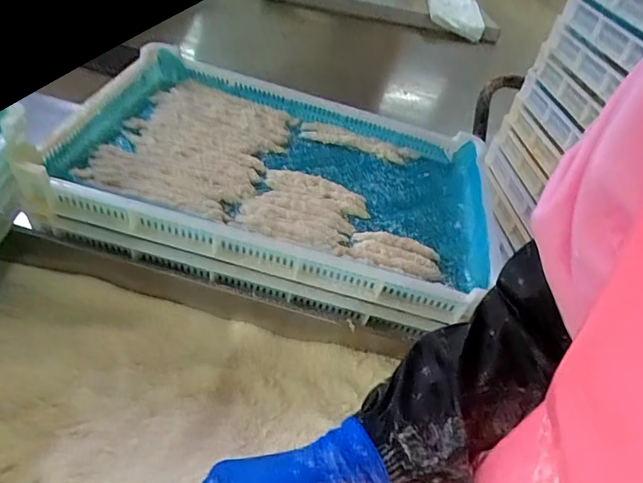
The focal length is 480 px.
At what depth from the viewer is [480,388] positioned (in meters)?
0.360

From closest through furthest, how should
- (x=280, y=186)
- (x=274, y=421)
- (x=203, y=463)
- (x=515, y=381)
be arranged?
1. (x=515, y=381)
2. (x=203, y=463)
3. (x=274, y=421)
4. (x=280, y=186)

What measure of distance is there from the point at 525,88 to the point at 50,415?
1093 mm

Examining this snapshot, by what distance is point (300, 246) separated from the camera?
0.566 meters

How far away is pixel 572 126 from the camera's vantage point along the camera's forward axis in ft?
3.096

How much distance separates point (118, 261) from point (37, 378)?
0.151m

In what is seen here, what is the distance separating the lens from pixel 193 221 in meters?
0.536

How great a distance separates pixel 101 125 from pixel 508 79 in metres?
1.009

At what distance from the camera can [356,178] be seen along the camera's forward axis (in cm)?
73.2

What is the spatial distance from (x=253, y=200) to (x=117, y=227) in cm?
16.7

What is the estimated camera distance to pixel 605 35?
2.935ft

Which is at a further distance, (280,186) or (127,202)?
(280,186)

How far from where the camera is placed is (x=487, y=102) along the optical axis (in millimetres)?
1282

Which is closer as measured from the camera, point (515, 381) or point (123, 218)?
point (515, 381)

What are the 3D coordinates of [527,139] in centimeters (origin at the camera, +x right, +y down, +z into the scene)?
(45.9, -22.8, 107.1)

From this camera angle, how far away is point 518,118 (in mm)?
1094

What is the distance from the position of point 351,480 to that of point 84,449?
297 millimetres

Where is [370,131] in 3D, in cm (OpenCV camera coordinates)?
(8.4, -18.7, 81.4)

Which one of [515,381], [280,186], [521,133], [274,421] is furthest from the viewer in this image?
[521,133]

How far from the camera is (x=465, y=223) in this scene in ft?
2.265

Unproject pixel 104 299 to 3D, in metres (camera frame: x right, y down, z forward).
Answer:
(-0.265, 0.072, 0.588)

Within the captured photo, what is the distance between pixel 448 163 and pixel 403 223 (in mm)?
206
